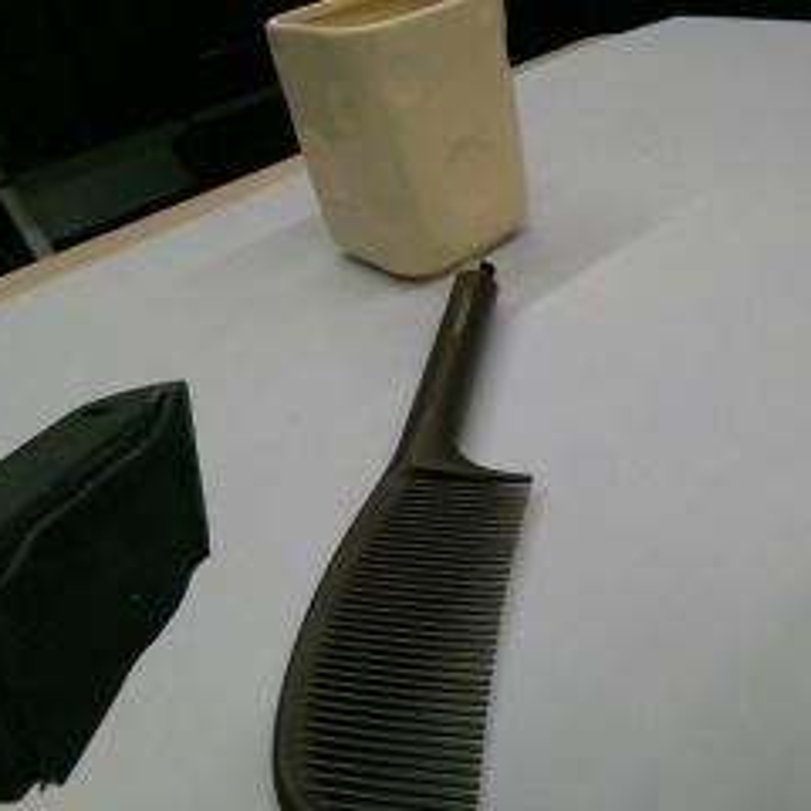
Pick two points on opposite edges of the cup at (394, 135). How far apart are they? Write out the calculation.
Physical size ≈ 9.8 cm
Endpoints: (301, 149), (515, 118)
Apparent size = √((515 − 301)² + (149 − 118)²) = 216 px
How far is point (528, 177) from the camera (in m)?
0.421
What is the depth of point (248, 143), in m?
1.281
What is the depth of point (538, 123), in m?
0.491
